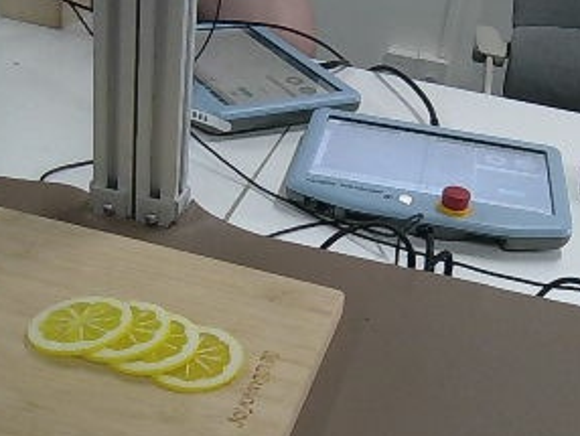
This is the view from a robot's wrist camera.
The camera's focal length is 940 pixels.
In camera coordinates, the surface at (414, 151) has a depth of 107 centimetres.
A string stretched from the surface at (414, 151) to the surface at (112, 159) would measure 47 centimetres.
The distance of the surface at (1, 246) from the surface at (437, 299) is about 30 centimetres.
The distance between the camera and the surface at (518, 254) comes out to 94 centimetres.
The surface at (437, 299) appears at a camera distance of 66 centimetres.
